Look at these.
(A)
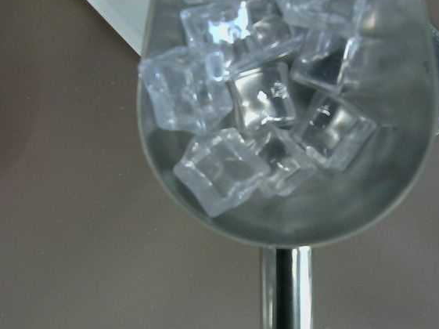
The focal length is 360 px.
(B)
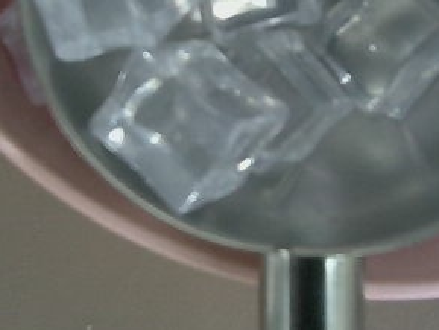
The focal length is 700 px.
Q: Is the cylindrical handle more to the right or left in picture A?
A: right
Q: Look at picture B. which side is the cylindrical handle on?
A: right
